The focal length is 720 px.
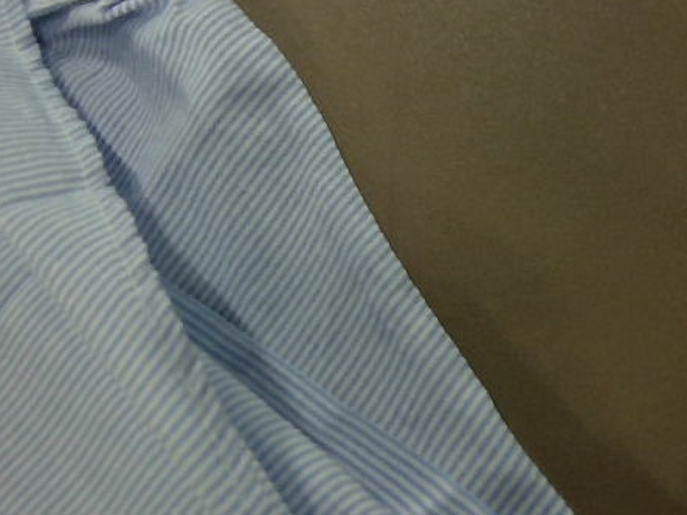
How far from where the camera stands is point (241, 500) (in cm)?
15.5

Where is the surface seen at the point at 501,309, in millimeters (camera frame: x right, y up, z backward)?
(36, -12, -161)

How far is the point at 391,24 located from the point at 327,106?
2.6 cm

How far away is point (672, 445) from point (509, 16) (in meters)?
0.102

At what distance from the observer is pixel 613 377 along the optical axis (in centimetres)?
15.0

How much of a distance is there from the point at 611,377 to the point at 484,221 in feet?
0.144

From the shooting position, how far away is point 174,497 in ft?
0.526

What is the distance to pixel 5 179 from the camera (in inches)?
7.00

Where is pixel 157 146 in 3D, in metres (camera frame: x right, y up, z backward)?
(-0.050, 0.030, -0.197)

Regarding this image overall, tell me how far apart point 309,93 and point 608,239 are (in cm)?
8.3

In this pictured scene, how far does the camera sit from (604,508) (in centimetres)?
14.8

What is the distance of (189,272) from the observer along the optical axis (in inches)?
7.48

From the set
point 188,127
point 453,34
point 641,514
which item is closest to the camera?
point 641,514

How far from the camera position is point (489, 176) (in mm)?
164

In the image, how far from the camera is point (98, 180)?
0.601ft

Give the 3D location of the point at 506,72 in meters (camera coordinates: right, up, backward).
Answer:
(0.038, 0.044, -0.165)

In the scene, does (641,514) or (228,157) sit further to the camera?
(228,157)

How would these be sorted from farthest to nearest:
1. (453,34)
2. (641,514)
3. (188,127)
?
1. (188,127)
2. (453,34)
3. (641,514)

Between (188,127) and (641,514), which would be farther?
(188,127)

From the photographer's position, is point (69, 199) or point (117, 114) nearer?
point (69, 199)

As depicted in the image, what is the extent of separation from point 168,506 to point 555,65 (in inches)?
5.13

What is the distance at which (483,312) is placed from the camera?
16.2 cm

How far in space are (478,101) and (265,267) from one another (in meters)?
0.066
